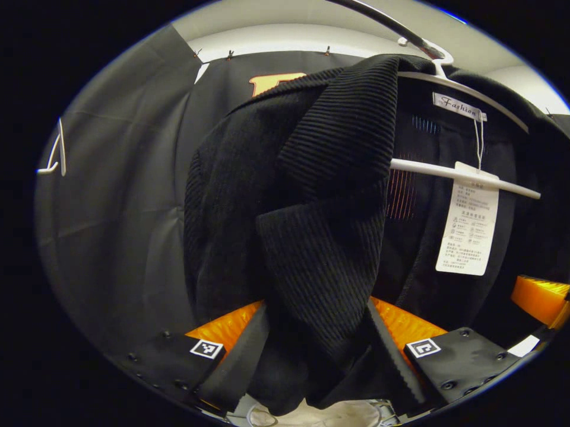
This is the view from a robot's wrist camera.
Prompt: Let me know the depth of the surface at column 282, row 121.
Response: Roughly 10.8 centimeters

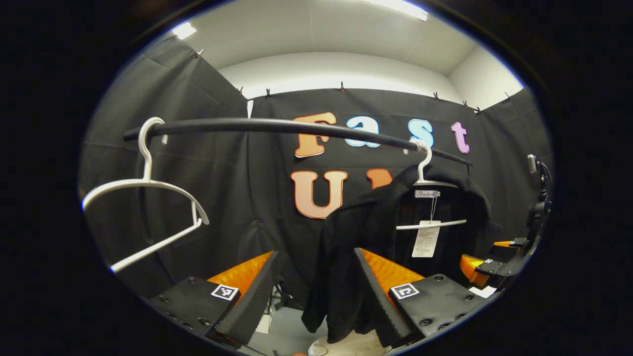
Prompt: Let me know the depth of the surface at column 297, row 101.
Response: Roughly 106.5 centimeters

